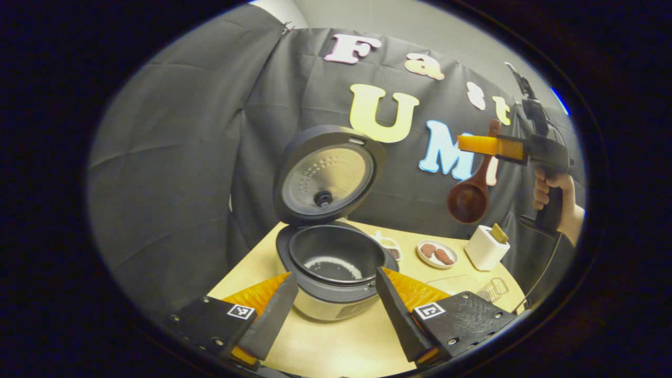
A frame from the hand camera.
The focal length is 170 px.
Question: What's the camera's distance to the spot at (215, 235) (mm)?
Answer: 665 millimeters.

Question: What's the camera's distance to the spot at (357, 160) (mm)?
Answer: 350 millimeters.

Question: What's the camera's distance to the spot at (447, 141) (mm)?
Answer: 725 millimeters.

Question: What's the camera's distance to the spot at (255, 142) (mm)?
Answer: 764 millimeters.

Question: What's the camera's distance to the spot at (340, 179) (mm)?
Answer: 384 millimeters.

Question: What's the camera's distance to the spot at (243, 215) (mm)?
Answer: 890 millimeters.

